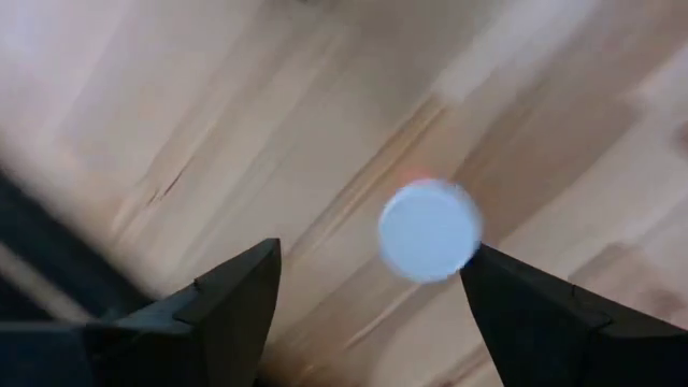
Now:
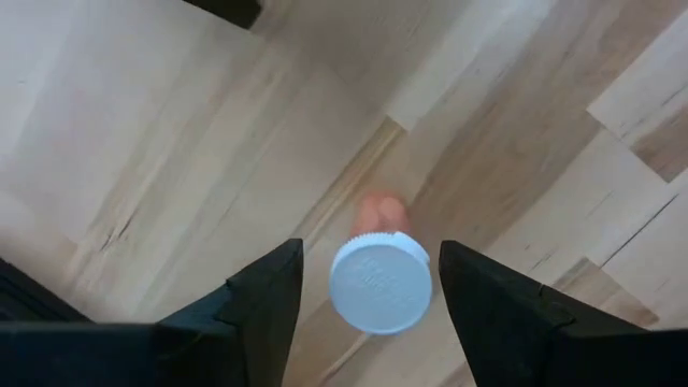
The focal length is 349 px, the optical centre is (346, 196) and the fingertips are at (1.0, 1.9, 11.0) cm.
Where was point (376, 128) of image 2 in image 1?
[425, 101]
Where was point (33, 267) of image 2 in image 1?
[78, 222]
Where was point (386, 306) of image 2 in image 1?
[437, 247]
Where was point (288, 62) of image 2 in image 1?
[340, 38]
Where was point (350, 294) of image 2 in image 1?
[401, 239]
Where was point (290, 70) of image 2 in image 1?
[342, 45]
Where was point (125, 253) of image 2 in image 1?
[169, 210]
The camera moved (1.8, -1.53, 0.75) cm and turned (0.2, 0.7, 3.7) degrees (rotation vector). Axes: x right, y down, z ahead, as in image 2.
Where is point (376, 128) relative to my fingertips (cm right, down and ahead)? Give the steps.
Match in image 1: (425, 101)
Lens distortion: small
Without the rotation = (425, 101) rotated by (-0.2, -0.7, -3.7) degrees = (414, 98)
Parallax in x = 414 − 376 = 38 px
Pixels from centre = 414 − 346 = 68 px
Depth = (focal length × move right − pixels from centre × move ahead) / parallax = (349 × 1.8 − 68 × 0.75) / 38 = (628.2 − 51) / 38 = 577.2 / 38 = 15.2 cm
Right of the camera = (x − centre x) × depth / focal length = (376 − 346) × 15.2 / 349 = 1.3 cm
Down from the camera = (y − centre y) × depth / focal length = (128 − 196) × 15.2 / 349 = -3.0 cm
Offset = (right, down, depth) − fingertips = (1.3, -3.0, 15.2) − (1.0, 1.9, 11.0) = (0.3, -4.9, 4.2) cm
Between the fingers? no
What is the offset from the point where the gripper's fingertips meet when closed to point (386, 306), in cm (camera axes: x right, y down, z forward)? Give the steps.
Match in image 1: (437, 247)
Lens distortion: small
Without the rotation = (437, 247) rotated by (-0.2, -0.7, -3.7) degrees = (436, 242)
Parallax in y = 242 − 306 = -64 px
Pixels from centre = 242 − 196 = 46 px
Depth = (focal length × move down − pixels from centre × move ahead) / parallax = (349 × (-1.53) − 46 × 0.75) / (-64) = (-533.97 − 34.5) / (-64) = -568.47 / (-64) = 8.9 cm
Right of the camera = (x − centre x) × depth / focal length = (386 − 346) × 8.9 / 349 = 1.0 cm
Down from the camera = (y − centre y) × depth / focal length = (306 − 196) × 8.9 / 349 = 2.8 cm
Offset = (right, down, depth) − fingertips = (1.0, 2.8, 8.9) − (1.0, 1.9, 11.0) = (0.0, 0.9, -2.1) cm
Between the fingers? yes
